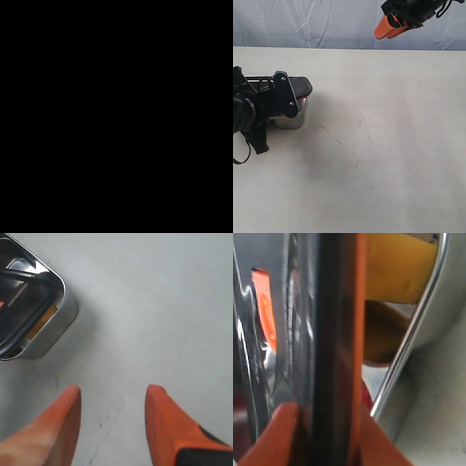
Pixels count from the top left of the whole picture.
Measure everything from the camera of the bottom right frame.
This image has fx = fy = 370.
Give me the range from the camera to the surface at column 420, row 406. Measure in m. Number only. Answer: 0.194
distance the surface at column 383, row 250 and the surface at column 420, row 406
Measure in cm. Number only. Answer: 8.3
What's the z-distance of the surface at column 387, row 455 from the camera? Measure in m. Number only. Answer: 0.087
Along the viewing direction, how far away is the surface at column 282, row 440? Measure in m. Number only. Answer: 0.092
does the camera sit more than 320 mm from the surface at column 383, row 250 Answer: Nope
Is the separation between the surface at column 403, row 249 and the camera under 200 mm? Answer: Yep
